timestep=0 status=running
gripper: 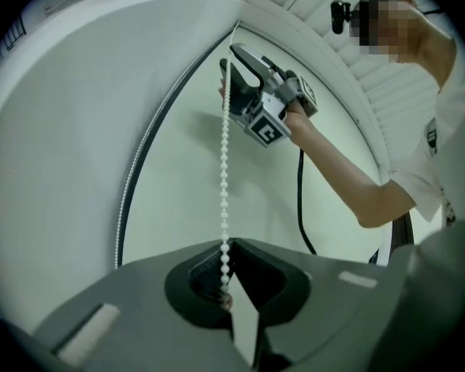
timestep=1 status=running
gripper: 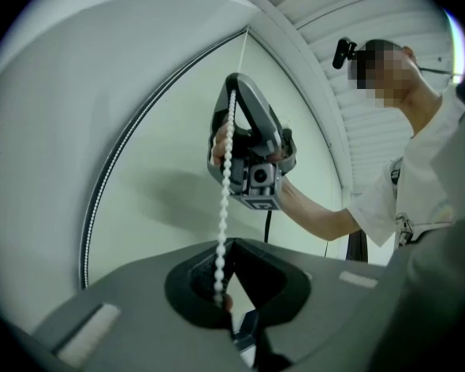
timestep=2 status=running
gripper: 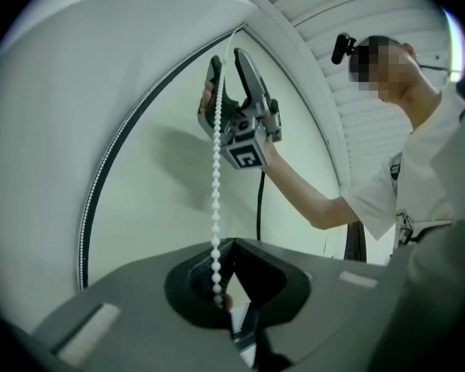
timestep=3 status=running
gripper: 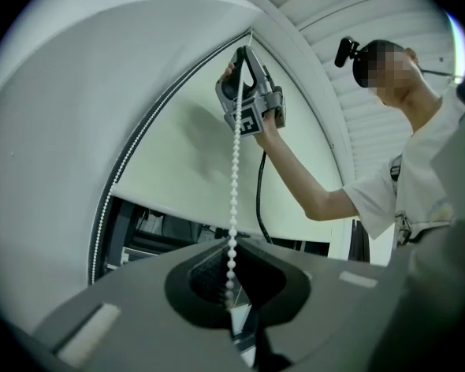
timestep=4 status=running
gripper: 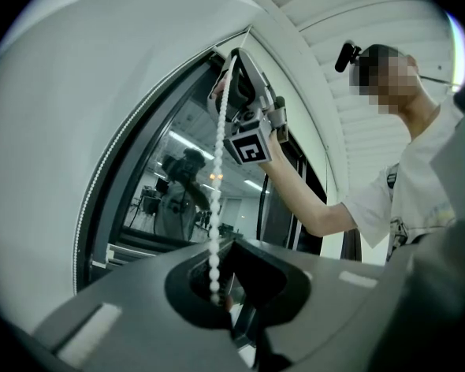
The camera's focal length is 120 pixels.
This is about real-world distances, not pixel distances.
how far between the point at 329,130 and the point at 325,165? Roughly 443 millimetres.
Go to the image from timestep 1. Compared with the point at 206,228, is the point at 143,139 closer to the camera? Yes.
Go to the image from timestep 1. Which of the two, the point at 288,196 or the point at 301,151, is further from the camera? The point at 301,151 is the farther one.
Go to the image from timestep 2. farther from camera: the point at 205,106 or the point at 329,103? That's the point at 329,103.
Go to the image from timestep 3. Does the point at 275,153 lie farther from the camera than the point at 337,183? No.
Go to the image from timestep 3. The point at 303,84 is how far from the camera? The depth is 733 millimetres.
